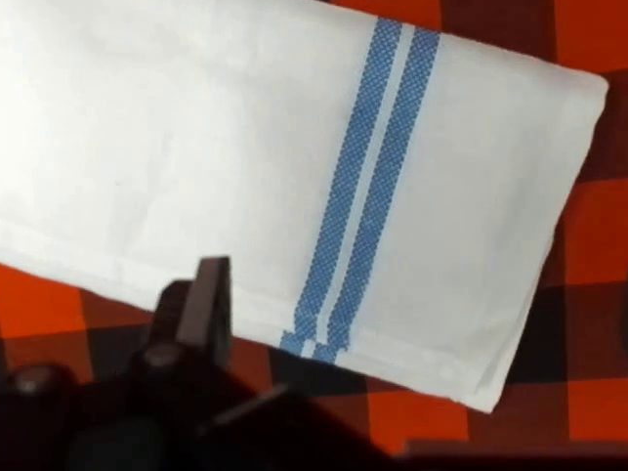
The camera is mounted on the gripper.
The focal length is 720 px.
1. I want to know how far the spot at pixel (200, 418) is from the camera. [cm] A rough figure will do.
10 centimetres
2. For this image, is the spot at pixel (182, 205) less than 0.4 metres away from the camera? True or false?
true
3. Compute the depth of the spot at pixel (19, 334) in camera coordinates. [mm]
323 millimetres
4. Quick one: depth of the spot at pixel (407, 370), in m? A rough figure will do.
0.30 metres
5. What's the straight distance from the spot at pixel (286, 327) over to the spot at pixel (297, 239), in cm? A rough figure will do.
4 centimetres
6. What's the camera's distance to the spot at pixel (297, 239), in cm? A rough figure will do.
29 centimetres
